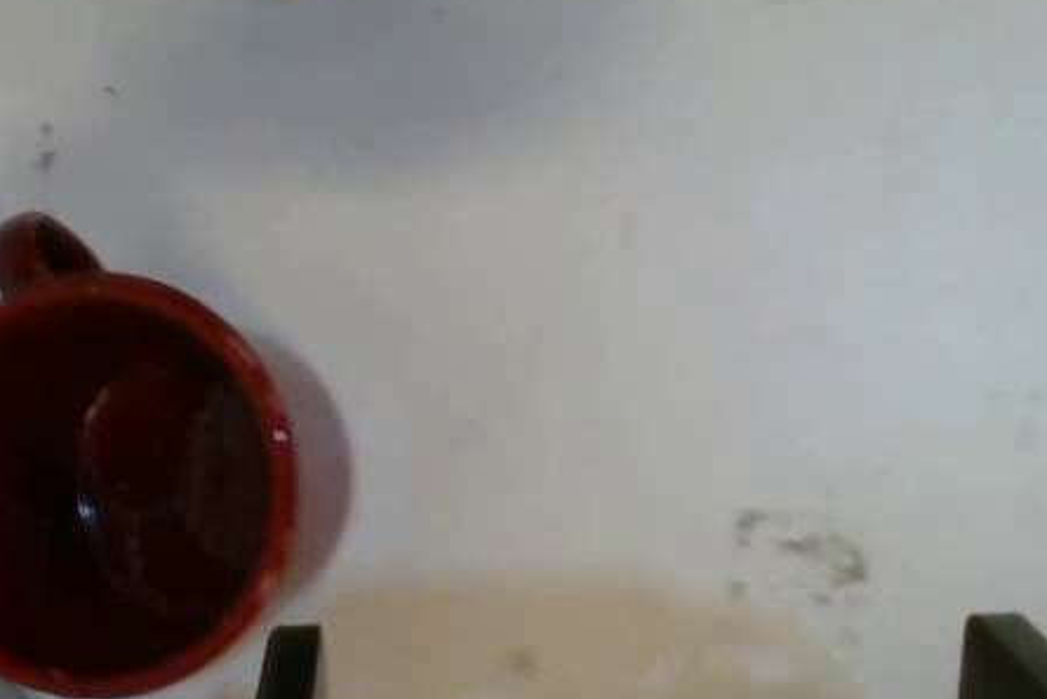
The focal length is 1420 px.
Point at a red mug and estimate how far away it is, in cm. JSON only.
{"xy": [95, 490], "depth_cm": 42.5}
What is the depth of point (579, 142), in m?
0.40
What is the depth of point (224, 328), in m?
0.34
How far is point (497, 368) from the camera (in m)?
0.40
